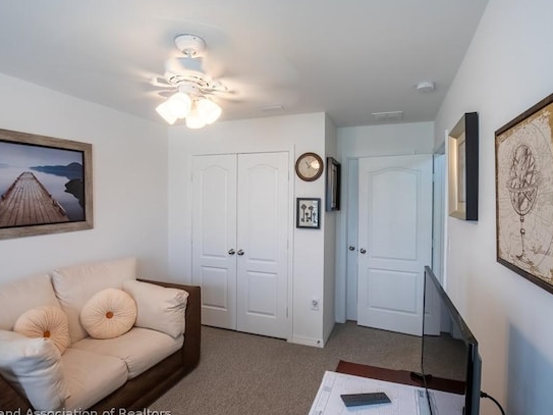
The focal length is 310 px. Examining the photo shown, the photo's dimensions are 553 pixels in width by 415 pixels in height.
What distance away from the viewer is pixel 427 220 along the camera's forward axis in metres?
3.37

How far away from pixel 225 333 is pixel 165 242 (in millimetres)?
1310

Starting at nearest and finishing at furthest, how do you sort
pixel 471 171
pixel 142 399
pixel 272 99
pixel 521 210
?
pixel 521 210, pixel 471 171, pixel 142 399, pixel 272 99

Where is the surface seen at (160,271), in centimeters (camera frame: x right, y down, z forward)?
(-139, 77, 370)

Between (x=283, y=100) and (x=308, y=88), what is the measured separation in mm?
364

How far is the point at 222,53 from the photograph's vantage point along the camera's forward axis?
1.82 m

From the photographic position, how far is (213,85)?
226 centimetres

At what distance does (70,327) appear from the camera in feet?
7.65

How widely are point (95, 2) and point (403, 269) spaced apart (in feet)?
11.5

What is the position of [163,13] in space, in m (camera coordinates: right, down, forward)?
(-0.53, -0.91, 1.45)

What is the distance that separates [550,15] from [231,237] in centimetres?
311

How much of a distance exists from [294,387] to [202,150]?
2628 millimetres

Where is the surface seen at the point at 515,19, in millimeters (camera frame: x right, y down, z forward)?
(818, -640, 1029)

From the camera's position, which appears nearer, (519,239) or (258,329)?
(519,239)

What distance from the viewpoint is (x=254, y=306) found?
347cm

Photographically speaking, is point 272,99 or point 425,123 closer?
point 272,99

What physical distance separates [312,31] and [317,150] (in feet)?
5.22

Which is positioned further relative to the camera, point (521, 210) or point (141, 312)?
point (141, 312)

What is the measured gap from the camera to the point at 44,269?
2.50 m

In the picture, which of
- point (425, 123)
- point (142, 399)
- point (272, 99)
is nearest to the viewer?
point (142, 399)

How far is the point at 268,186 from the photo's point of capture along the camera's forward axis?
11.0 feet

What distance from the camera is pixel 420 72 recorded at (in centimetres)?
207

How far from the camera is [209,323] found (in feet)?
12.0
